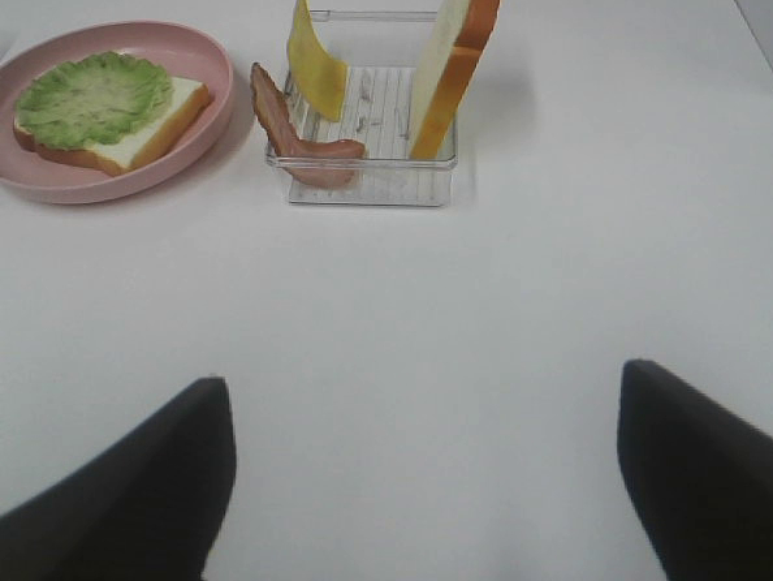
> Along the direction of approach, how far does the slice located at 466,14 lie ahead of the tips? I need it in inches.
Approximately 13.5 inches
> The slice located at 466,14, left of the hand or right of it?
Right
